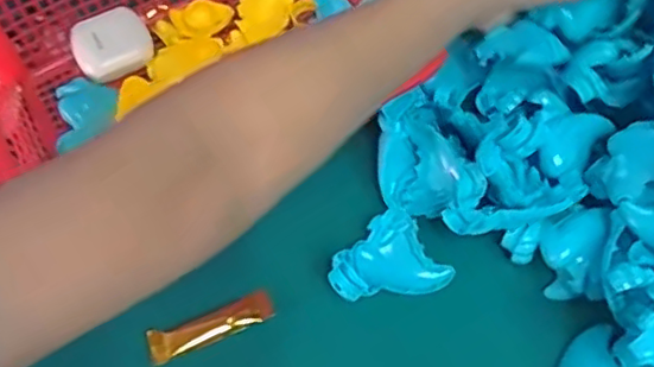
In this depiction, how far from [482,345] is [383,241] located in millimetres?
88

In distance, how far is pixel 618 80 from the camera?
461 millimetres

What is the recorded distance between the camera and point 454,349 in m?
0.45

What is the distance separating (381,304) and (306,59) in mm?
182

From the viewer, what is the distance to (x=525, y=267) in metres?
0.44

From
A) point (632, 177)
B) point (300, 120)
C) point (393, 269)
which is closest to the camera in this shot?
point (300, 120)

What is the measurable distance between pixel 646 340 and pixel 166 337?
26.0 cm

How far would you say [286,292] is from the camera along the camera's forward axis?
441 millimetres

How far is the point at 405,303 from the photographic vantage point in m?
0.45

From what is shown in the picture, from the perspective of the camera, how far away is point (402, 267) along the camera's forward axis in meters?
0.45

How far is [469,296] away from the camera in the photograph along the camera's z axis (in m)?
0.45

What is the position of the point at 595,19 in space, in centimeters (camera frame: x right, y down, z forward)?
(17.7, -10.8, 47.7)

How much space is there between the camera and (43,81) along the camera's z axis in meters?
0.52

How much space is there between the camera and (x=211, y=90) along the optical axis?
30.6 cm

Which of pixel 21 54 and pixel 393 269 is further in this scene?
pixel 21 54

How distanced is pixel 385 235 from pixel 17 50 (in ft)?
0.97

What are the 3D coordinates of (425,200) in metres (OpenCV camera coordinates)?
(0.064, 0.011, 0.467)

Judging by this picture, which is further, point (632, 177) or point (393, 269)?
point (393, 269)

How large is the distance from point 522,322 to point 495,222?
0.07 meters

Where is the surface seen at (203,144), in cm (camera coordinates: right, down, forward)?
(-4.9, -1.6, 28.5)

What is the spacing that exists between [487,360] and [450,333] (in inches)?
1.08

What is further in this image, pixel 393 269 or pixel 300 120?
pixel 393 269

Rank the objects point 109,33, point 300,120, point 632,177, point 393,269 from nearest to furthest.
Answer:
point 300,120 < point 632,177 < point 393,269 < point 109,33
